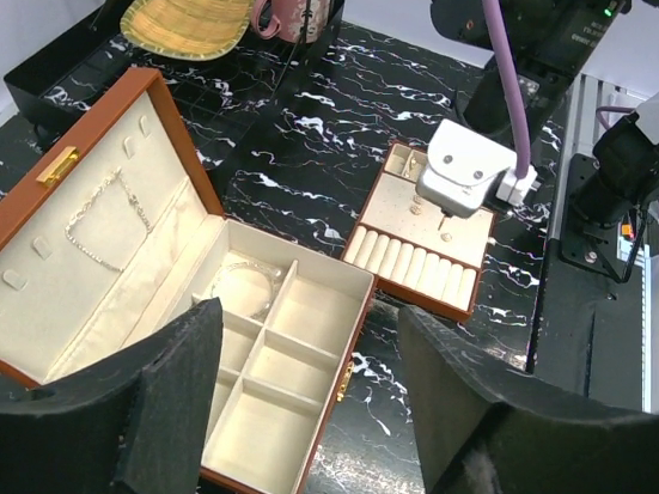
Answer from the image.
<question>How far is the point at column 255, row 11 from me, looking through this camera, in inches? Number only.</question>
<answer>26.1</answer>
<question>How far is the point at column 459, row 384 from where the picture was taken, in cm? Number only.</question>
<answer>9.1</answer>
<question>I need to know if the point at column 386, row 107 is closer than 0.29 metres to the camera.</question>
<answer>no</answer>
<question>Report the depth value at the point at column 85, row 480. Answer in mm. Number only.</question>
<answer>60</answer>
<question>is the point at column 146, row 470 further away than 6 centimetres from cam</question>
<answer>yes</answer>
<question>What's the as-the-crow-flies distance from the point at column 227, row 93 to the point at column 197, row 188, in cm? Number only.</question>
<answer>27.2</answer>
